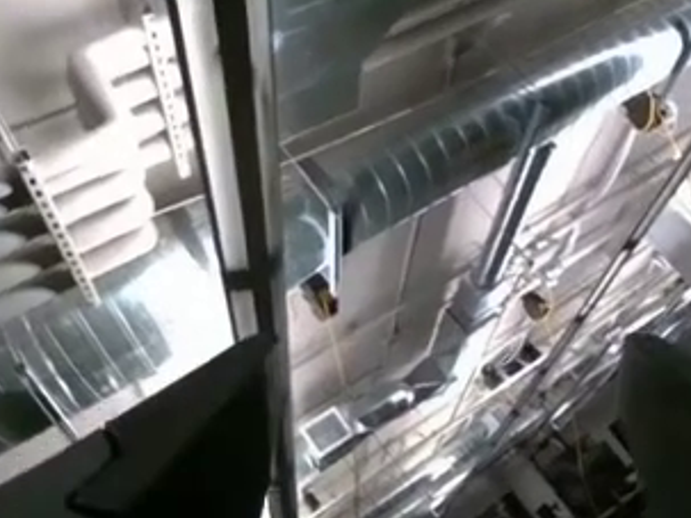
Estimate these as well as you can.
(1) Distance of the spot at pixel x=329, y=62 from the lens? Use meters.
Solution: Around 2.12 metres.
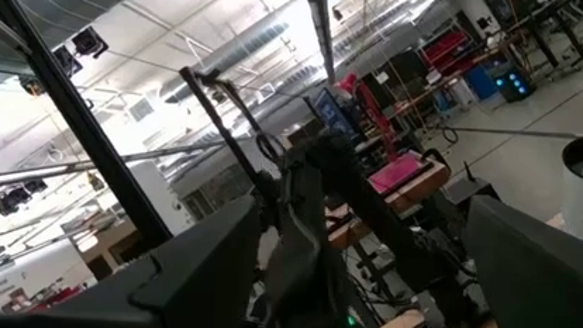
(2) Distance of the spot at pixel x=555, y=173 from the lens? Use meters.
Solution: Around 3.18 metres.
